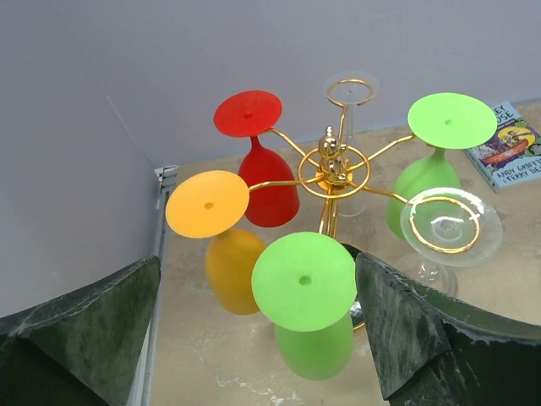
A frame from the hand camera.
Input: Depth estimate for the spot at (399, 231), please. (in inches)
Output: I'd estimate 16.5 inches.
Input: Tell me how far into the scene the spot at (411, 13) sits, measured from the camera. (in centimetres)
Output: 57.5 centimetres.
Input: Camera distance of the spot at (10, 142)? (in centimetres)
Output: Roughly 38.7 centimetres from the viewpoint.
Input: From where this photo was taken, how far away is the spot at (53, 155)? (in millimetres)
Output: The camera is 456 millimetres from the spot at (53, 155).
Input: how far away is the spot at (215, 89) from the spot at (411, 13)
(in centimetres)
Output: Just about 38.2 centimetres.
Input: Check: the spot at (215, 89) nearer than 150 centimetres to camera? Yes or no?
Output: yes
